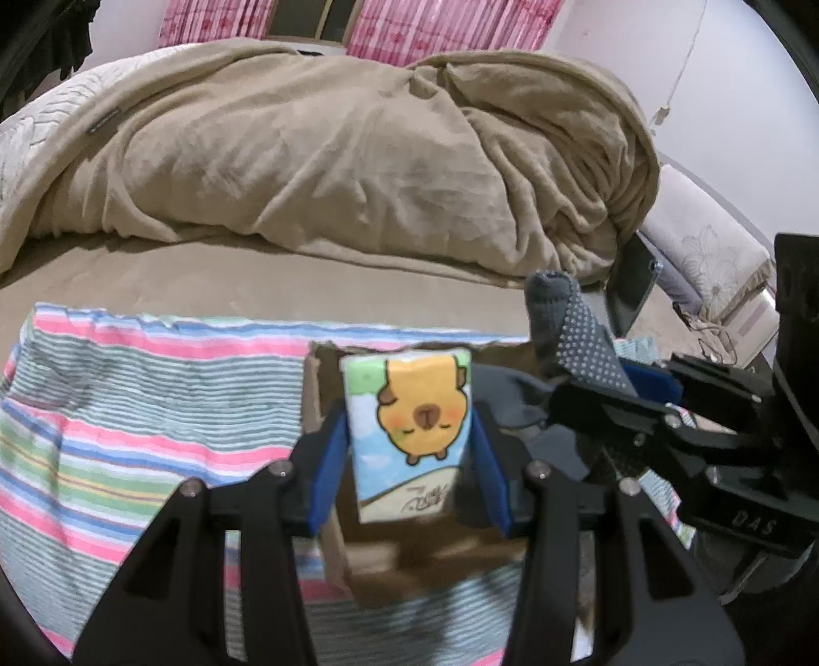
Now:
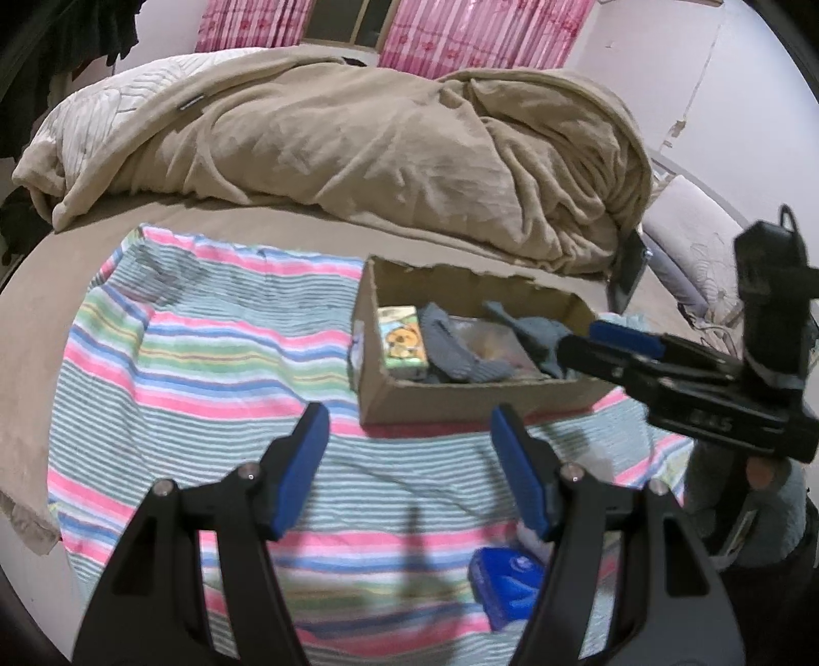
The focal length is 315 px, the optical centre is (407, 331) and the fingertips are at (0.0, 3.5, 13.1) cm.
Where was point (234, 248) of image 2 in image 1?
[141, 325]
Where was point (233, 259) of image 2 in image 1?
[141, 342]
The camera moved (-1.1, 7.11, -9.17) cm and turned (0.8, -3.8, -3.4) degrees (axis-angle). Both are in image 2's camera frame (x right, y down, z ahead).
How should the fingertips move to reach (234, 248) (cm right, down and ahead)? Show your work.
In image 1: (141, 325)
Lens distortion: too large to triangulate
Estimated depth ≈ 28.0 cm
Right of the camera ≈ -17.7 cm
Down from the camera ≈ -8.5 cm
Offset = (right, down, depth) - fingertips = (-17.7, -8.5, 28.0) - (0.0, 3.5, 13.1) = (-17.7, -12.0, 14.9) cm
Between the fingers? no
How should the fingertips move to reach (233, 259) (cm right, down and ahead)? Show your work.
In image 1: (141, 342)
Lens distortion: too large to triangulate
Estimated depth ≈ 27.4 cm
Right of the camera ≈ -17.3 cm
Down from the camera ≈ -7.2 cm
Offset = (right, down, depth) - fingertips = (-17.3, -7.2, 27.4) - (0.0, 3.5, 13.1) = (-17.3, -10.7, 14.3) cm
Between the fingers? no
